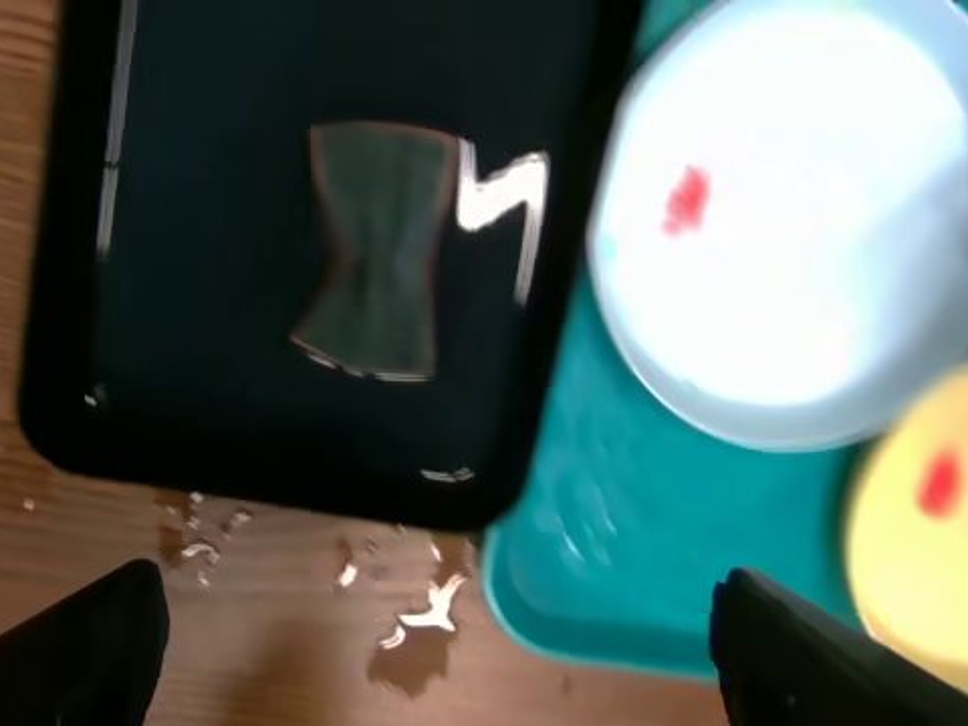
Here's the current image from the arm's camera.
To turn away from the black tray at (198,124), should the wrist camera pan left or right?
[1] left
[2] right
[2] right
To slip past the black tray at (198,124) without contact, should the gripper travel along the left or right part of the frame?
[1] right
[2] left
[1] right
